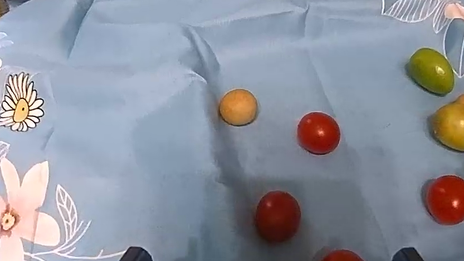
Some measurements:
**Question:** Please check if the small tan round fruit at (239,104)'s width goes beyond 4.4 cm. Answer yes or no.
**Answer:** no

**Question:** Depth comparison between the larger yellow-green fruit at (459,127) and the small green oval fruit at (431,72): which is farther?
**Answer:** the small green oval fruit

